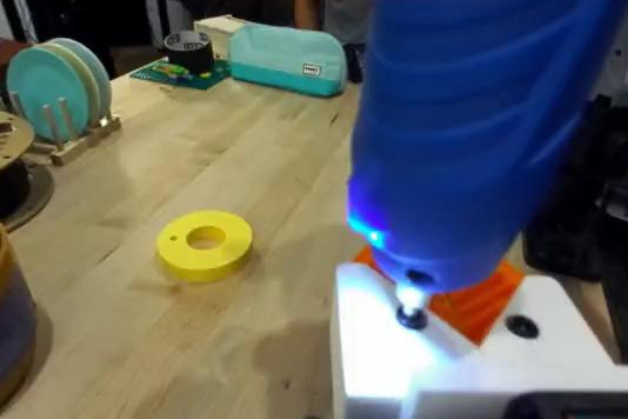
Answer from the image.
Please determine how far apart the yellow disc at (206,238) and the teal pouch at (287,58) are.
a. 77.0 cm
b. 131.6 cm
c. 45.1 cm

c

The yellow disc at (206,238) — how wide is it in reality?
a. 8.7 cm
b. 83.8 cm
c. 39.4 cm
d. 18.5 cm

a

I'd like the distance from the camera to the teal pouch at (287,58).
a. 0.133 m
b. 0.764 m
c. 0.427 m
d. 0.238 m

b

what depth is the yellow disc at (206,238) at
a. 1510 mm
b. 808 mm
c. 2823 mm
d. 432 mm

d

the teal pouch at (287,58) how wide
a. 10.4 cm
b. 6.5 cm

a

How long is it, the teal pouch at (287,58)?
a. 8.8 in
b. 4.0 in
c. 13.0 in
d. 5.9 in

a

